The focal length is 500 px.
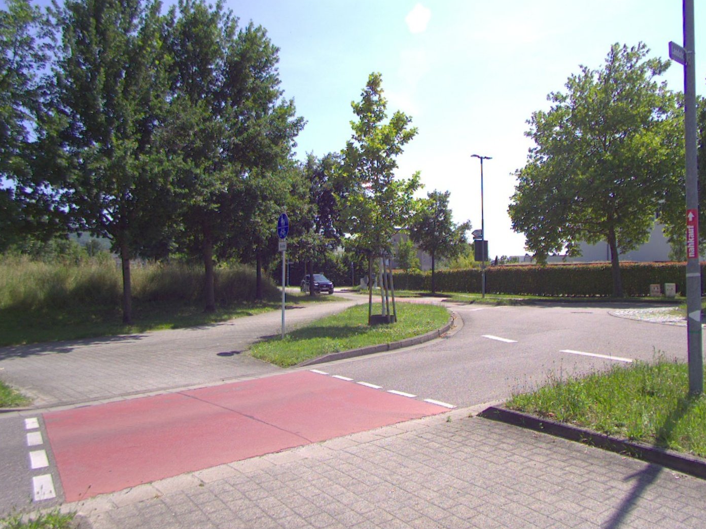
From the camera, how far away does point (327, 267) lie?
64.6 m

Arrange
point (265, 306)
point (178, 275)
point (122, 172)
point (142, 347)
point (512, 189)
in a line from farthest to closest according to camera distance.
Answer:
point (512, 189), point (178, 275), point (265, 306), point (122, 172), point (142, 347)

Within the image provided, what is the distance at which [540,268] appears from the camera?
4196cm

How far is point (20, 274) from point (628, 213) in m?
35.1

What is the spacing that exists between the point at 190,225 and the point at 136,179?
7.94 meters

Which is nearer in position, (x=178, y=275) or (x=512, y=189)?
(x=178, y=275)

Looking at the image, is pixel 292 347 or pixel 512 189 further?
pixel 512 189

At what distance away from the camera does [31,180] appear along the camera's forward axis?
45.4 ft

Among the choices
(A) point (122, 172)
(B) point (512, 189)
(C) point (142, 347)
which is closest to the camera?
(C) point (142, 347)

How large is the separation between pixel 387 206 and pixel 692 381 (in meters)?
10.2

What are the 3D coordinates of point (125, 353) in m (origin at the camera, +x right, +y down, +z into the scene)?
(-4.74, 1.78, 10.19)

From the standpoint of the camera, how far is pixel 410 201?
15.3m

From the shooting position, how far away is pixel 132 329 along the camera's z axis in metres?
15.0

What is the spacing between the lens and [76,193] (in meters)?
15.0

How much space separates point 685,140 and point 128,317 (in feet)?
52.5

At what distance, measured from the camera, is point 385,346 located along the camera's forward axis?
11119 mm

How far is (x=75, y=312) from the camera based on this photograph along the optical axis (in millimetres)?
18473

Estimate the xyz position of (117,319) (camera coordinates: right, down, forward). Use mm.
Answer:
(-7914, 1785, 16436)

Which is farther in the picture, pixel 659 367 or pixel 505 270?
pixel 505 270

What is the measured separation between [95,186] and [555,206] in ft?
81.2

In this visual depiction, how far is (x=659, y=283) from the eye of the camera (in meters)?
39.6

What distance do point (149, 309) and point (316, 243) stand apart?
986 centimetres

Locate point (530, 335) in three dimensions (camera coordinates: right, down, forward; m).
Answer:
(4.27, 1.65, 12.24)
